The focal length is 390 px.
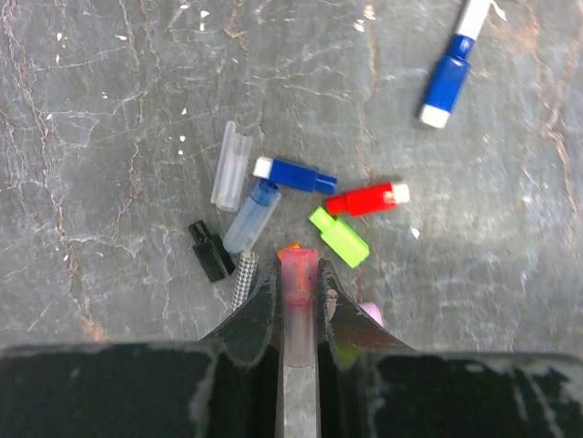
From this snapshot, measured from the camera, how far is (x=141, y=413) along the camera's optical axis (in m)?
0.03

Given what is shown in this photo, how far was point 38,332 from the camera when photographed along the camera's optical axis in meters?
0.25

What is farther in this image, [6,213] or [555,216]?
[6,213]

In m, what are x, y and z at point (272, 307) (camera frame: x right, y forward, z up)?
(-0.005, 0.098, -0.022)

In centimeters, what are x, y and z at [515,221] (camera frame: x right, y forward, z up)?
(11.7, 20.0, -0.1)

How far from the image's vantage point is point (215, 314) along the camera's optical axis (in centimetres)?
23.4

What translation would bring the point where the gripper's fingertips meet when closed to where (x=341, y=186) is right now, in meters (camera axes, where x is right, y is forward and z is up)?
(0.022, 0.056, 0.036)

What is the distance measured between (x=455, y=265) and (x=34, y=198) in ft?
0.78

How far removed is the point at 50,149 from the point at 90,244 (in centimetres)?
5.6

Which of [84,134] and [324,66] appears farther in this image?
[84,134]

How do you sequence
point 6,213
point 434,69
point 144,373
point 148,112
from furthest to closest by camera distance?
point 6,213, point 148,112, point 434,69, point 144,373

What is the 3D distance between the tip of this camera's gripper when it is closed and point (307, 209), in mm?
66

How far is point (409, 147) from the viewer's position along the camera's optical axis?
196 millimetres

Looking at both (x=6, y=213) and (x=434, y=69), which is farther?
(x=6, y=213)

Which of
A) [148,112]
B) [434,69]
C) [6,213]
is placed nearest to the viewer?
[434,69]

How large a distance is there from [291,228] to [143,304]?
0.332 feet

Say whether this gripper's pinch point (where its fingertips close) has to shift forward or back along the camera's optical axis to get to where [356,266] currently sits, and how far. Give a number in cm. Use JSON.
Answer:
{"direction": "forward", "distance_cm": 6.7}

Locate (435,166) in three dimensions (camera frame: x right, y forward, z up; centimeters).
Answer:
(7.4, 19.7, 2.7)

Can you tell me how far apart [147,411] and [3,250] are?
25.9 centimetres

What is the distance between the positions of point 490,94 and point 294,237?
12.1 cm

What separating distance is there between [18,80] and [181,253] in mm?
122

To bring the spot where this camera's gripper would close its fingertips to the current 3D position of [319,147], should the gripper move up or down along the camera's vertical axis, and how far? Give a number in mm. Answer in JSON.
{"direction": "up", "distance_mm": 55}

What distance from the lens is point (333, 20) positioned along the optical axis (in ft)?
0.60

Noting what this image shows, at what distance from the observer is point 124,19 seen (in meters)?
0.20

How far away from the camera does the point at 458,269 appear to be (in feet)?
0.69

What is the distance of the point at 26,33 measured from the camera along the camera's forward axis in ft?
0.66

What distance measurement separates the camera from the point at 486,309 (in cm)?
21.5
